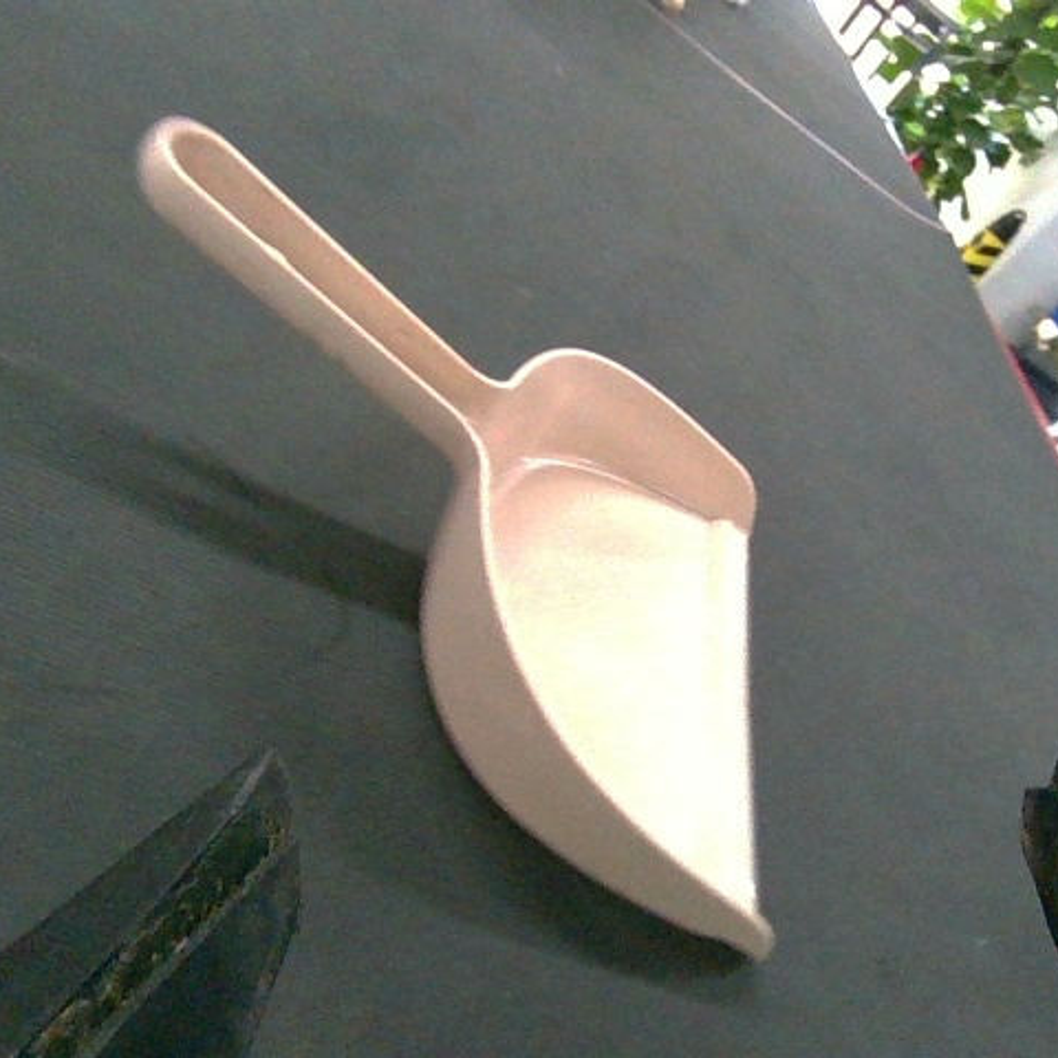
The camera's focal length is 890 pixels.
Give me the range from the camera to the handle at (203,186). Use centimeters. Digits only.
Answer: 25.2
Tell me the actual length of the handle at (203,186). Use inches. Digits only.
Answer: 4.9
